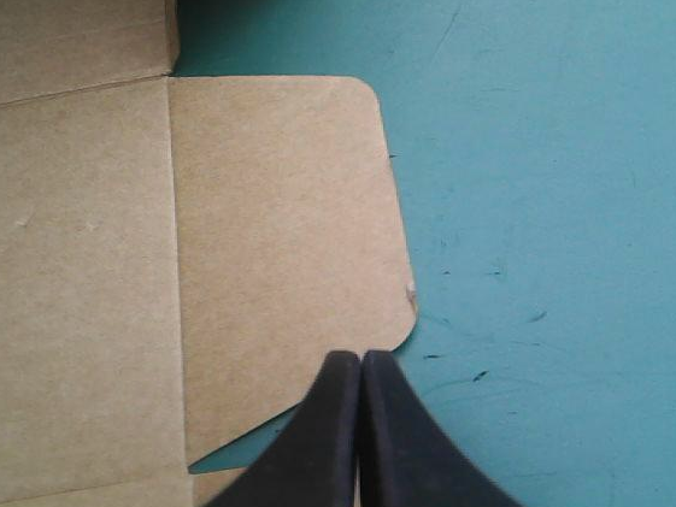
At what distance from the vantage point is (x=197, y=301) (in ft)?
0.813

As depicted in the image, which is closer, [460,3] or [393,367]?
[393,367]

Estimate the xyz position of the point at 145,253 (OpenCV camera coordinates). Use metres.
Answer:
(-0.082, 0.000, 0.258)

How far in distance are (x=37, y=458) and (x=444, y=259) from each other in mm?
176

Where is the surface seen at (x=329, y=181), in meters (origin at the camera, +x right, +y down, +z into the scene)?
(-0.004, -0.032, 0.259)

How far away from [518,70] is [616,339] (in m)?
0.126

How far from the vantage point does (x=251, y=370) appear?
237mm

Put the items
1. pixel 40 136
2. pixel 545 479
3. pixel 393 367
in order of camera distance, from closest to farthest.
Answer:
pixel 393 367, pixel 545 479, pixel 40 136

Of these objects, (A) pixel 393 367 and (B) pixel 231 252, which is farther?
(B) pixel 231 252

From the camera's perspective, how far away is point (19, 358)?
0.250 m

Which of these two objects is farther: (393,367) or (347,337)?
(347,337)

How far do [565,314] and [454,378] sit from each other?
0.166 feet

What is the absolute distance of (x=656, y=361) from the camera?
224mm

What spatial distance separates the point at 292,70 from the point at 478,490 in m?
0.244

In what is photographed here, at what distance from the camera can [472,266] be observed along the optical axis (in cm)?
24.3

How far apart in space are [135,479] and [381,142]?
0.168 m

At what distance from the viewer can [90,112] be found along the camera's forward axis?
11.20 inches

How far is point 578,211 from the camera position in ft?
0.802

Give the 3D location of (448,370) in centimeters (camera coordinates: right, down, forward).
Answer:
(4.3, 4.5, 23.1)

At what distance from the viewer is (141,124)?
279 millimetres

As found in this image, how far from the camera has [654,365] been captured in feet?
0.733

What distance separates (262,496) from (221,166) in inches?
8.34

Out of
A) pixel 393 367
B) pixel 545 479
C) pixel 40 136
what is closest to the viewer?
pixel 393 367
